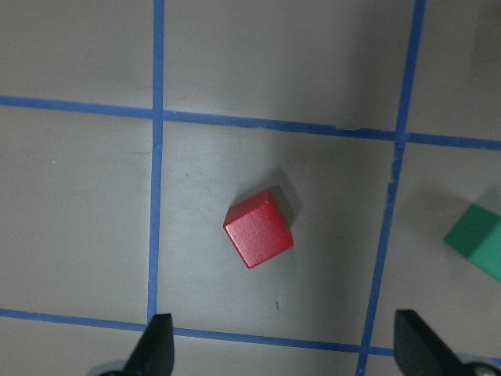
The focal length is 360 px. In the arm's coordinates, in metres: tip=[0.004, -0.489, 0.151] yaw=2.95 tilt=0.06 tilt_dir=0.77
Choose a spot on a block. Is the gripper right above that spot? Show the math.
Block: at (256, 226)
Going straight down, the gripper lands at: (273, 225)
Error right in the picture ≈ -0.015 m
Error up in the picture ≈ -0.002 m
Picture right, in the arm's axes = (cos(yaw), sin(yaw)) = (cos(2.95), sin(2.95)) = (-0.982, 0.190)
Picture up, in the arm's axes = (-sin(yaw), cos(yaw)) = (-0.190, -0.982)
Move = error right * picture right + error up * picture up = -0.015 * (-0.982, 0.190) + (-0.002) * (-0.190, -0.982) = (0.015, -0.001) m
Goal = tip + move = (0.004, -0.489) + (0.015, -0.001) = (0.019, -0.490) m
Distance to move = sqrt(0.015^2 + (-0.001)^2) = 0.015 m
Lined up (within 0.02 m)? 0.015 < 0.02, so yes
